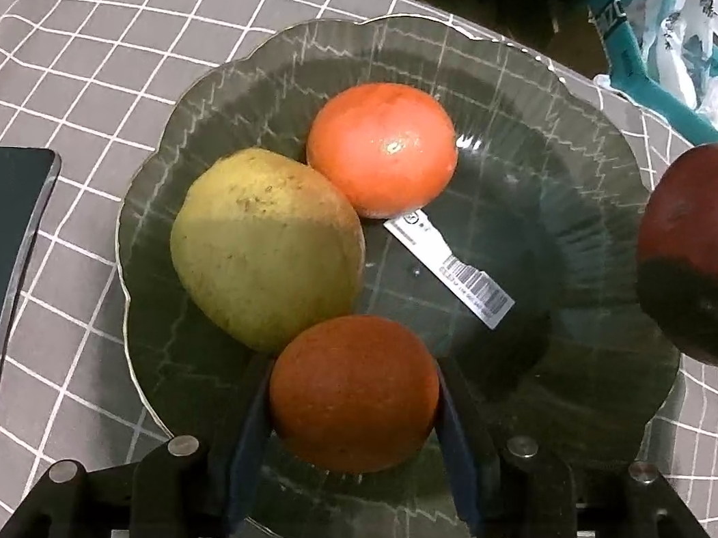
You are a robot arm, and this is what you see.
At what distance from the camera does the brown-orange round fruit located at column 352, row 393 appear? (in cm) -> Close to 9.0 cm.
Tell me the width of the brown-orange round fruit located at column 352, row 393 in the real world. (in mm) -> Just about 40 mm.
